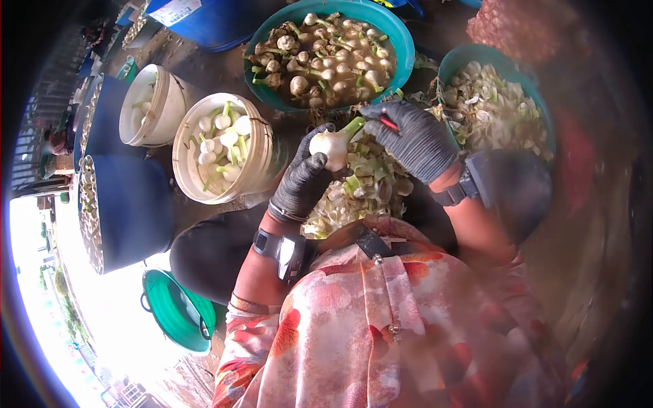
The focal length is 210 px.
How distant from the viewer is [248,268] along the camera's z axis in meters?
0.307

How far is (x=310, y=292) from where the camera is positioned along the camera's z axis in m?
0.221

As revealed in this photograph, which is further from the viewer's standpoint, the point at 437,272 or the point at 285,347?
the point at 437,272

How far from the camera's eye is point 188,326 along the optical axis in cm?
91.5

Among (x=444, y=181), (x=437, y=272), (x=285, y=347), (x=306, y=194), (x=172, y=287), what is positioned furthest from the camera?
(x=172, y=287)

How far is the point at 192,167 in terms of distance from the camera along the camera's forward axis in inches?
20.98

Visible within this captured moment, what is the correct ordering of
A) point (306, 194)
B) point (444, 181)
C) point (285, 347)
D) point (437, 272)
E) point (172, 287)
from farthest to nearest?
point (172, 287) > point (306, 194) > point (444, 181) > point (437, 272) > point (285, 347)

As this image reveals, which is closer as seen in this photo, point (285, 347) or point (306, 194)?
point (285, 347)

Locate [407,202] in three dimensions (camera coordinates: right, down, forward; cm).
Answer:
(24.6, -1.6, 61.3)

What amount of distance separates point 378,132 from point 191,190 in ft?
1.656

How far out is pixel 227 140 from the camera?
0.498 metres

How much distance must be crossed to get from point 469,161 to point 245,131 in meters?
0.525

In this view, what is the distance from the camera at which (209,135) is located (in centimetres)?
52.2

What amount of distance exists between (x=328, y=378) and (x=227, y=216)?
0.373m

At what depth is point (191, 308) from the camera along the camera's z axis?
91.9 centimetres

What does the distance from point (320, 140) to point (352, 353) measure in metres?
0.260

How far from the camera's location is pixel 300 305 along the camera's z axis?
211 millimetres

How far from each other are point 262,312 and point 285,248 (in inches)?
4.52

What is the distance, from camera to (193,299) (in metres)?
0.740

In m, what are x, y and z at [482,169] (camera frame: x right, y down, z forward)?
(0.183, -0.046, 0.195)

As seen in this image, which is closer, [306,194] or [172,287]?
[306,194]

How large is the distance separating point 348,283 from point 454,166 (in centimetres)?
19.8

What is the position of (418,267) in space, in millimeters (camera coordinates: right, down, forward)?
(102, 67, 213)
